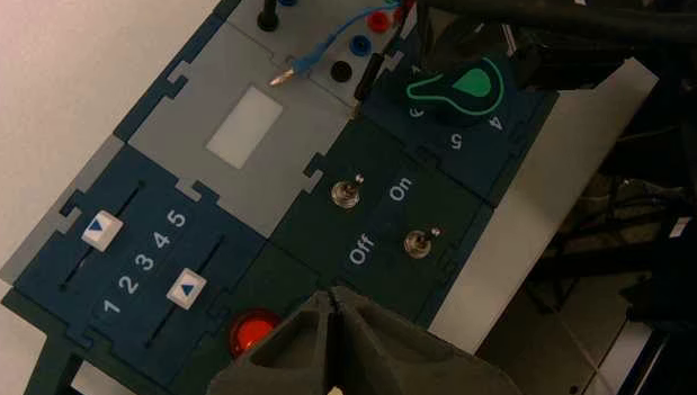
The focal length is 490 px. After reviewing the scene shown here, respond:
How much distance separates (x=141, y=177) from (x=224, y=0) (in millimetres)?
125

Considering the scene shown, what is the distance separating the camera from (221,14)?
1.003ft

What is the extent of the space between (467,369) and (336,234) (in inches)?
8.29

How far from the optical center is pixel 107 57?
1.206 ft

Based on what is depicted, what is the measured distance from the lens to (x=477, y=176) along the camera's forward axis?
12.78 inches

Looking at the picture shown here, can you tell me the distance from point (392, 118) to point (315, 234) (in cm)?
9.1

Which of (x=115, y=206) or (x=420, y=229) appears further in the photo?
(x=420, y=229)

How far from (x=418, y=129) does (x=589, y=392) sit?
1.135 feet

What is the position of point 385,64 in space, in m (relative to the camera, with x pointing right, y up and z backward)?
(0.023, 0.086, -0.326)

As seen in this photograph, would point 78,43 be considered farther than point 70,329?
Yes

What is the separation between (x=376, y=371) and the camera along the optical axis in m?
0.09

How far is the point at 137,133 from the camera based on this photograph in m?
0.28

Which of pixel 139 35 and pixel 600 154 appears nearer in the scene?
pixel 139 35

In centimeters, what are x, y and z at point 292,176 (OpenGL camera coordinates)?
(-3.5, 1.3, -29.5)

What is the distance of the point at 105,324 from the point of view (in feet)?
0.81

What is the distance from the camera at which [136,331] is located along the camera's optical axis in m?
0.25

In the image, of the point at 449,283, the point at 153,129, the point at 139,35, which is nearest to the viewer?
the point at 153,129

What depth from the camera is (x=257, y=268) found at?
27.7cm

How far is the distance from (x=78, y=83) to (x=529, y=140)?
0.33m

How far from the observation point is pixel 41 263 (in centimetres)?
24.7

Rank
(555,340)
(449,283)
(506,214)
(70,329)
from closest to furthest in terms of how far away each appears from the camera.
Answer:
(70,329)
(449,283)
(506,214)
(555,340)

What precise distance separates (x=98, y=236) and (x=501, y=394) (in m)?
0.23

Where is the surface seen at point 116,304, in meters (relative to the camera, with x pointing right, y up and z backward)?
(-0.127, -0.058, -0.252)
